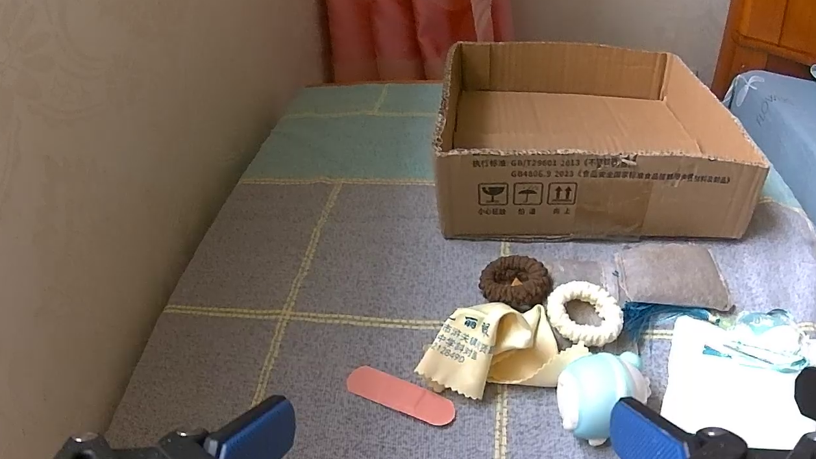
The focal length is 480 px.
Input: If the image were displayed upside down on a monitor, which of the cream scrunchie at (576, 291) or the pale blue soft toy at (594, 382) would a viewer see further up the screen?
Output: The pale blue soft toy.
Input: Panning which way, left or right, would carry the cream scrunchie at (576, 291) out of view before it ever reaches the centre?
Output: Left.
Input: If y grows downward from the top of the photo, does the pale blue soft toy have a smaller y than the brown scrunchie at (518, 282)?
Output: No.
